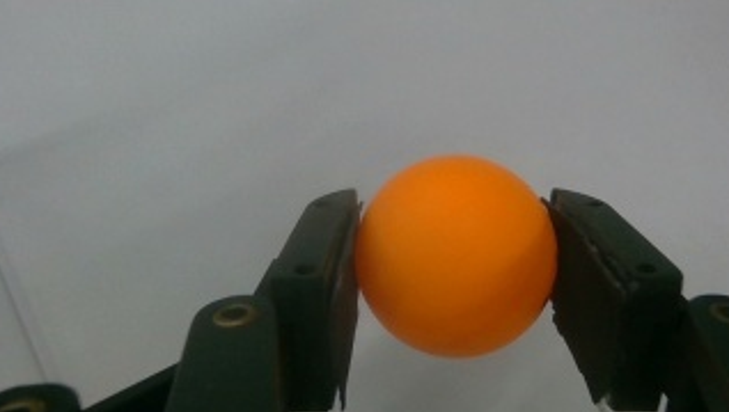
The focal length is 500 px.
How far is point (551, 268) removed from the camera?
0.087 meters

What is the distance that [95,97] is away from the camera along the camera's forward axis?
0.203 meters

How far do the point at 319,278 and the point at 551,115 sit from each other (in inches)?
6.57

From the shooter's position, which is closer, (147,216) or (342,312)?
(342,312)

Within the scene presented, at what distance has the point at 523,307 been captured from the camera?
8.3cm

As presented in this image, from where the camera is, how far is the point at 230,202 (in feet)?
0.616

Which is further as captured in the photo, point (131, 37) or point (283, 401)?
point (131, 37)

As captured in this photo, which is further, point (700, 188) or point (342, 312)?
point (700, 188)

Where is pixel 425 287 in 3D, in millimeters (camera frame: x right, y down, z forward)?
(10, 13, 82)

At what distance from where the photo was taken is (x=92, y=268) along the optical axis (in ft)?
0.581

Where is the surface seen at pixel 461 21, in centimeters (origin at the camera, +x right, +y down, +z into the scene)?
(4.5, -8.5, 22.4)

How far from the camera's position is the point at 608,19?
22.8cm

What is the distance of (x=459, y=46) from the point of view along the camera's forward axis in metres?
0.218

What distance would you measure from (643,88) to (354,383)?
0.177 m

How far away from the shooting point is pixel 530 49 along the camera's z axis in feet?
0.720

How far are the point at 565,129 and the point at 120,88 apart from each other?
0.597 ft

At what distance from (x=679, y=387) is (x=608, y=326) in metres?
0.012
